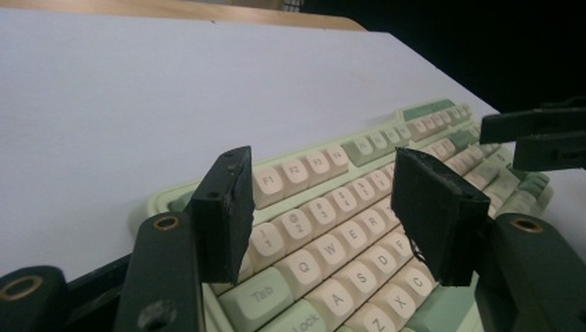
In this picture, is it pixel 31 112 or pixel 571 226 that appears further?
pixel 571 226

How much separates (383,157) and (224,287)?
0.151 meters

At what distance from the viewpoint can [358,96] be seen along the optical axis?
35.3 centimetres

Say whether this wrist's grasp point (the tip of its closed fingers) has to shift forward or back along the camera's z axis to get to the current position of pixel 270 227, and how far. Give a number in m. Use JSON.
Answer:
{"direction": "forward", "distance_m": 0.027}

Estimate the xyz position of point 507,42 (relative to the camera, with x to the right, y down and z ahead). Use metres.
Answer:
(0.457, -0.264, 0.633)

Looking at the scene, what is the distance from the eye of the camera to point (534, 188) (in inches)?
10.91

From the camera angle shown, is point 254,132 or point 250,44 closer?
point 254,132

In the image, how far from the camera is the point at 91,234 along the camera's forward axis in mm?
143

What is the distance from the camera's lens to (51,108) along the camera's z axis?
0.185 metres

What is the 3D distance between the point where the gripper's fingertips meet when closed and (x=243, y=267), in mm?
50

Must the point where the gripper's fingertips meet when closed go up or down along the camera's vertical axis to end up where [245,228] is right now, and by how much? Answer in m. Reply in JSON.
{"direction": "down", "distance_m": 0.017}

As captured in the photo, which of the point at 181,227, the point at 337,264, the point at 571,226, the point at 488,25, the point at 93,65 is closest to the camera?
the point at 181,227

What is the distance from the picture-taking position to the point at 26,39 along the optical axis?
0.727ft

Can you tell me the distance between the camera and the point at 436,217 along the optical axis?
7.8cm

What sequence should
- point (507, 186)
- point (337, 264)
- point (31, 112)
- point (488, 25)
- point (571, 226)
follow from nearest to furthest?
point (337, 264), point (31, 112), point (507, 186), point (571, 226), point (488, 25)

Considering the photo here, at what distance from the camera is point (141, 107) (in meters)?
0.215

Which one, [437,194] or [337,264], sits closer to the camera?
[437,194]

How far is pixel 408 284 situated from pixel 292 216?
0.224 feet

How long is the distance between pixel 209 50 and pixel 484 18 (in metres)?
0.672

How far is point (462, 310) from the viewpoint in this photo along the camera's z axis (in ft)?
0.511

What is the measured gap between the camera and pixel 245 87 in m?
0.280

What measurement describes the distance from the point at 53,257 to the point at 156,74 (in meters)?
0.166

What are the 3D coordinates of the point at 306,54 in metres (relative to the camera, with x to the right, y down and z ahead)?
(0.017, -0.143, 0.384)

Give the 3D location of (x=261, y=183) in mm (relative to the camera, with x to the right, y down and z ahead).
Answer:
(-16, 9, 151)

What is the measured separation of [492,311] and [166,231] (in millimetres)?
74

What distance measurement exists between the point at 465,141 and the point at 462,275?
0.248 metres

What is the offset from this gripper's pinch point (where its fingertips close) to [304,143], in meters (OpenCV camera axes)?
(0.000, -0.021, 0.141)
